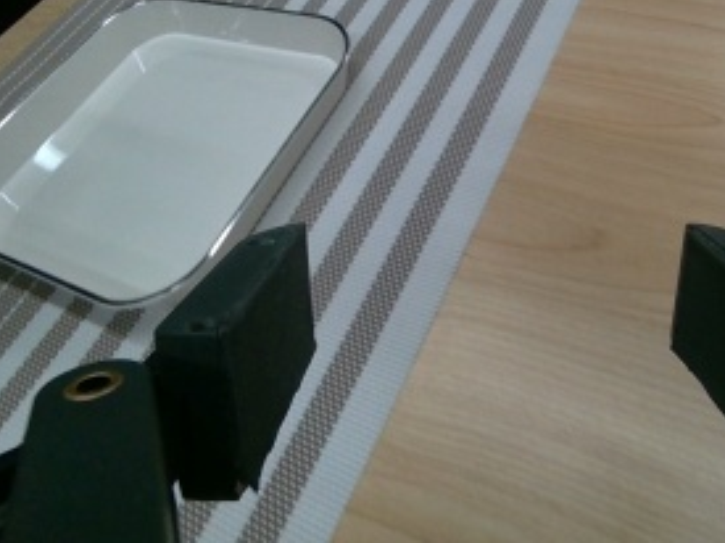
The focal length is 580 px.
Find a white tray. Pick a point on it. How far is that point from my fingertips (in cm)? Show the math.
Where the fingertips would meet: at (492, 259), depth ≈ 11.2 cm
White tray: at (143, 141), depth ≈ 26.4 cm
Ahead = object depth − fingertip depth = 26.4 − 11.2 = 15.2 cm
Right of the fingertips ≈ -14.9 cm
Down from the fingertips ≈ -4.6 cm
Straight-line distance = √(ahead² + right² + down²) = √(15.2² + (-14.9)² + (-4.6)²) = 21.8 cm
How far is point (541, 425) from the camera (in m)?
0.16
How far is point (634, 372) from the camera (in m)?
0.17
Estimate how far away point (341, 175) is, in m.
0.23
